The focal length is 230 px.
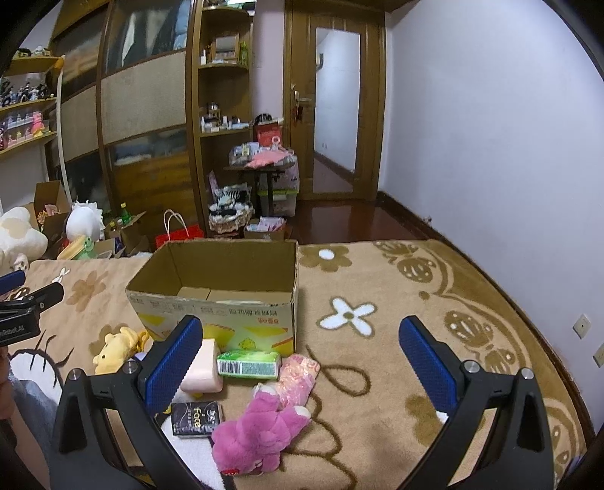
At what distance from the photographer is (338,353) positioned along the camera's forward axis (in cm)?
30.5

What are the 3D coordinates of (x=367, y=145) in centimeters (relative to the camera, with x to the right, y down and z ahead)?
(61.4, -96.9, 194.3)

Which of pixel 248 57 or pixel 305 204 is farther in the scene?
pixel 305 204

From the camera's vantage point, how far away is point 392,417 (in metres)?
0.217

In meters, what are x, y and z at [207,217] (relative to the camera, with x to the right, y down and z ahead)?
(-0.601, -0.209, 1.395)

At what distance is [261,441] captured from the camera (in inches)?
6.38

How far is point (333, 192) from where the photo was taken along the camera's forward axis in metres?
2.162

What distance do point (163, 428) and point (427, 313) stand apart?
0.449 m

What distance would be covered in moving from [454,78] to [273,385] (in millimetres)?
1767

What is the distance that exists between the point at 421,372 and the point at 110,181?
180.7cm

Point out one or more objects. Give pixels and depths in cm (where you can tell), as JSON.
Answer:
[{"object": "glittery pink pouch", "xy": [296, 377], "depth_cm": 26.0}, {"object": "yellow dog plush", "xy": [113, 348], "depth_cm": 24.1}, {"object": "blanket", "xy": [392, 339], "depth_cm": 31.7}, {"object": "white wall", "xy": [490, 132]}, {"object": "magenta bear plush", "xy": [253, 437], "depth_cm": 16.4}, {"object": "open cardboard box", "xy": [214, 297]}]

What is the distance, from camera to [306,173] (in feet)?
6.524

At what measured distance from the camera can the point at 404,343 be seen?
96 millimetres

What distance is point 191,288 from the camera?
1.399 ft

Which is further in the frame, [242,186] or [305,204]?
[305,204]

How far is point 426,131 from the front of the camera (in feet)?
4.521

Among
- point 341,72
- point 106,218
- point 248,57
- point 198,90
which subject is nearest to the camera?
point 198,90

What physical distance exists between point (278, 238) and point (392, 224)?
3.319 ft
